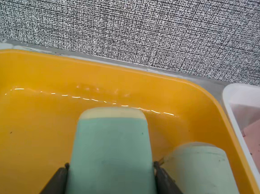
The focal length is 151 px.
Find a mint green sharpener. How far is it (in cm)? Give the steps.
Location: (109, 137)
Edge pixels: (70, 162), (152, 164)
Apparent size = √((152 − 70)² + (164 − 162)²) = 82 px
Actual size ≈ 4.6 cm
Depth = focal length × actual size ÷ apparent size = 151 × 4.6 ÷ 82 = 8.5 cm
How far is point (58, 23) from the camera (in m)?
0.349
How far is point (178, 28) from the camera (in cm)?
32.8
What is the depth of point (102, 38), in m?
0.359
